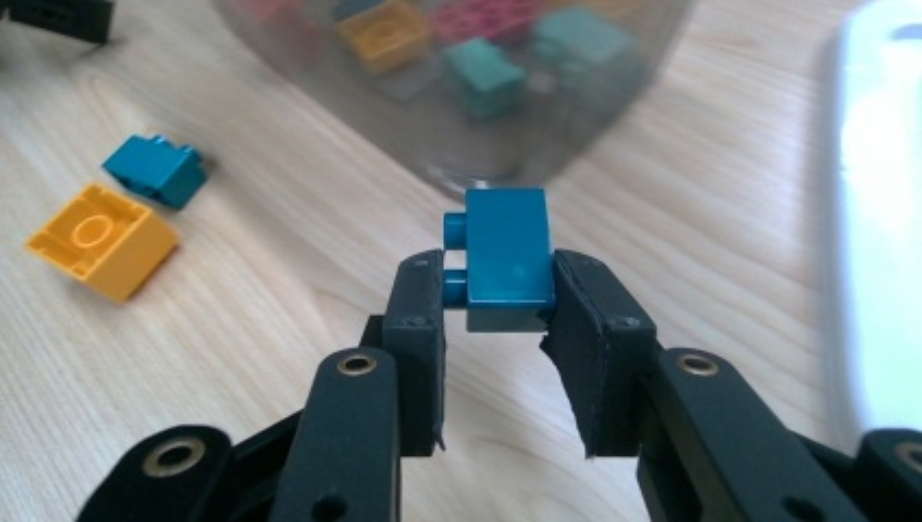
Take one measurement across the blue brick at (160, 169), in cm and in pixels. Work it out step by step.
Actual size ≈ 3.5 cm
Edge pixels: (115, 152), (200, 185)
Size in pixels = √((200 - 115)² + (185 - 152)²) = 91 px
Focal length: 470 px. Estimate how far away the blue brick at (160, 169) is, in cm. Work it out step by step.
Depth = focal length · actual size / size in pixels = 470 · 3.5 / 91 = 18.1 cm
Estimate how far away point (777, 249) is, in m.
0.167
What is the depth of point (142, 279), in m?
0.172
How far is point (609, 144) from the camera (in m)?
0.196
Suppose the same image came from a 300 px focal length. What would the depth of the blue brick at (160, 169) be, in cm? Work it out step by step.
Depth = focal length · actual size / size in pixels = 300 · 3.5 / 91 = 11.5 cm
